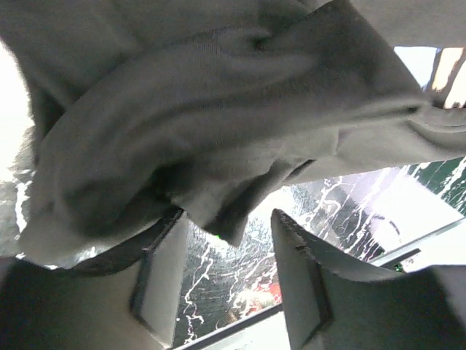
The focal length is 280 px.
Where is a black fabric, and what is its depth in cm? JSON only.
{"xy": [199, 106], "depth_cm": 10.9}
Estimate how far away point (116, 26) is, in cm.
9.9
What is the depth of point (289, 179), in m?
0.208
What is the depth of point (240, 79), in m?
0.111
